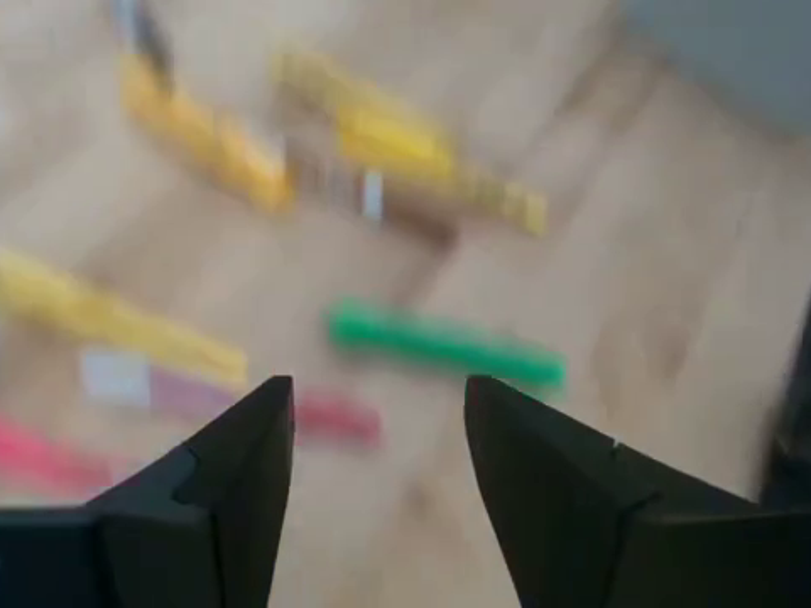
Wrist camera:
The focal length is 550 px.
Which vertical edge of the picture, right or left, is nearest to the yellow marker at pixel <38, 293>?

left

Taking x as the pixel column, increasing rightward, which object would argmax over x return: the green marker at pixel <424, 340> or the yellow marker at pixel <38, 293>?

the green marker

